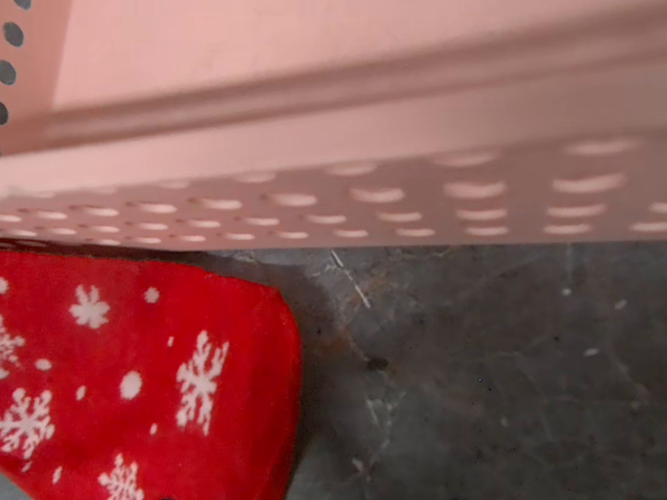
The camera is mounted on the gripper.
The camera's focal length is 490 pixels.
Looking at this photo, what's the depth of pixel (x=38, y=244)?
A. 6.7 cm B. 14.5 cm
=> B. 14.5 cm
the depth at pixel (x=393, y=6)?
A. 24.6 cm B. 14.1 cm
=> B. 14.1 cm
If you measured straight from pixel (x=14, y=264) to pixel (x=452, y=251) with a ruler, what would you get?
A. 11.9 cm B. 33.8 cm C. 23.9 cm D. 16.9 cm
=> A. 11.9 cm
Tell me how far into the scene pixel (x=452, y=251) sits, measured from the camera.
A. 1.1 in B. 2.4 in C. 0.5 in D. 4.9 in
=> D. 4.9 in
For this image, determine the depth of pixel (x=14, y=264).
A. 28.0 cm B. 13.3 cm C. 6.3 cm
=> B. 13.3 cm
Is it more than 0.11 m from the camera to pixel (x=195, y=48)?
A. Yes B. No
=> A. Yes
